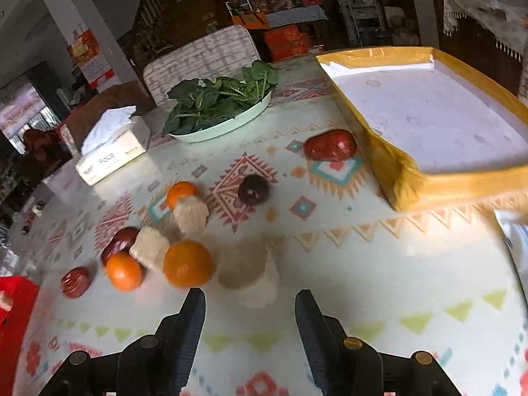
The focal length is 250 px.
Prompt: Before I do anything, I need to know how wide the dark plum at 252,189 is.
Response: around 1.0 inches

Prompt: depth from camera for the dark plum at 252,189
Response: around 7.6 inches

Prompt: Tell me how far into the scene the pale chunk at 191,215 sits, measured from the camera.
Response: around 7.7 inches

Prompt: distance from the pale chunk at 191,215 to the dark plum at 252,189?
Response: around 2.1 inches

